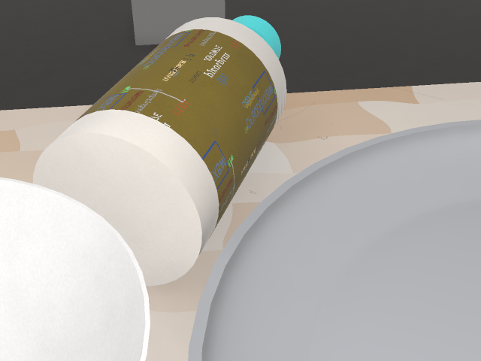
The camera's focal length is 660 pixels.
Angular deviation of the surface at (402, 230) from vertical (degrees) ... 90°
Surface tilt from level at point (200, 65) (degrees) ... 15°
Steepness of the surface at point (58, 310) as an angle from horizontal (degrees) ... 53°
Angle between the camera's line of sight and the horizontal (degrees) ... 34°
